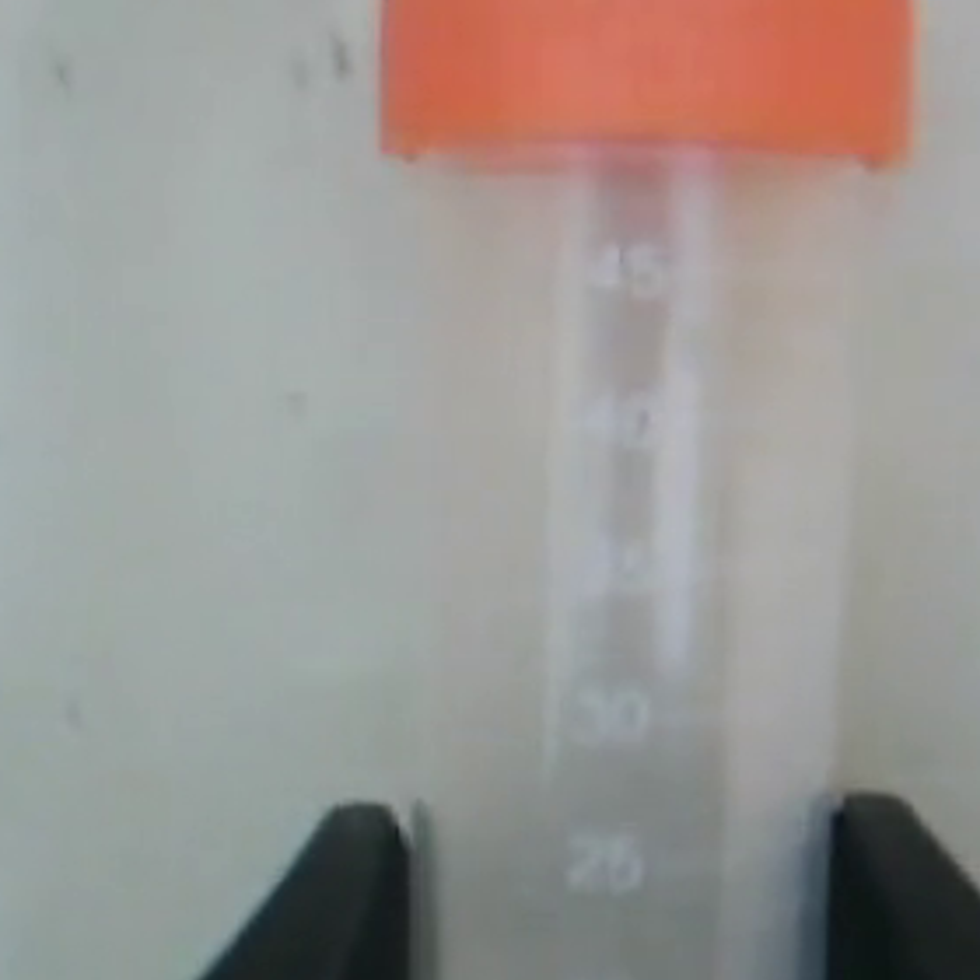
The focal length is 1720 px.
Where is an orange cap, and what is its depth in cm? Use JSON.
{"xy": [733, 36], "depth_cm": 8.5}
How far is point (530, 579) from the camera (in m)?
0.095
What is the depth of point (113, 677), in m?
0.132
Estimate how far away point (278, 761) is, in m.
0.133
